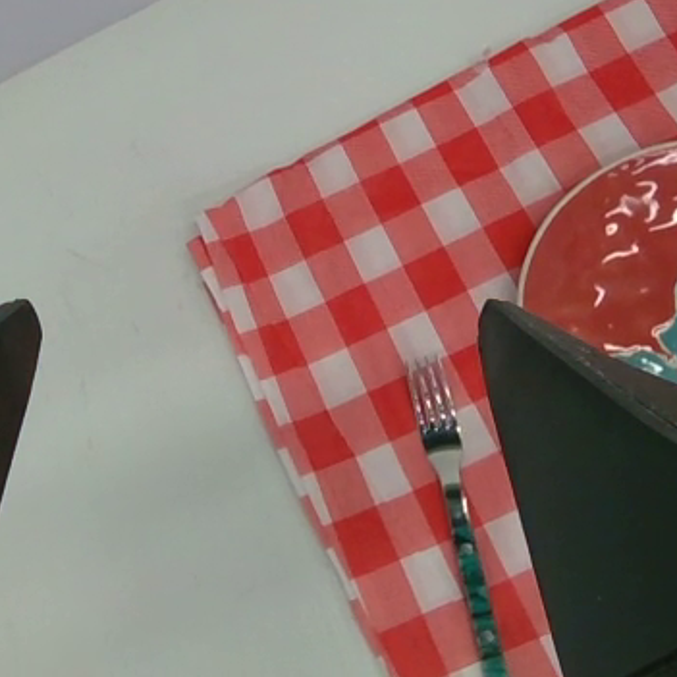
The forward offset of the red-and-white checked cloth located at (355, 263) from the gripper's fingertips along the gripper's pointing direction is 22.3 cm.
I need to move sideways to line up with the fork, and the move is 10.4 cm to the right.
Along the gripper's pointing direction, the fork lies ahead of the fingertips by 14.7 cm.
